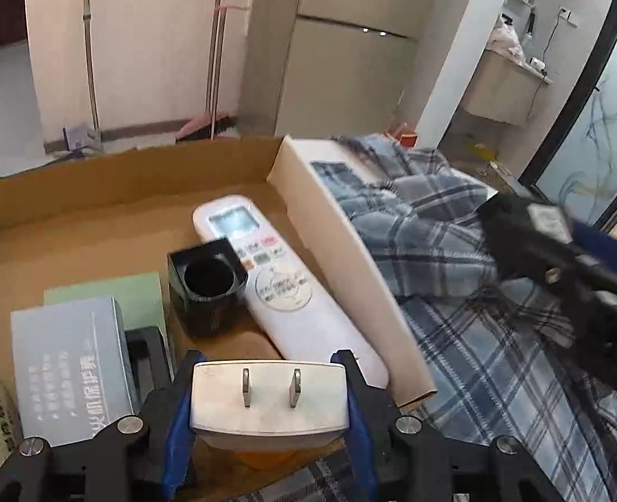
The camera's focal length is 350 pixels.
Prompt: Looking from the camera, how much further away is the spot at 7,56 than the spot at 313,206?
Response: I'd say 1.806 m.

Prompt: How far is the spot at 256,76 from where the picture was taken?
Response: 1.297 m.

Prompt: Of the spot at 371,453 and the spot at 517,90, which one is farther from the camera?
Response: That would be the spot at 517,90.

Prompt: Work out how far the spot at 137,266 is from the camera's viewpoint.
Response: Looks like 0.181 m.

Prompt: What's the depth to the spot at 392,419?
Response: About 0.082 m.

Prompt: Taking depth into account, what's the distance between the spot at 371,453 and the spot at 256,76?
Response: They're about 1.465 m apart.

Prompt: How far from the spot at 392,419 is the spot at 7,56?
Response: Around 4.041 m.

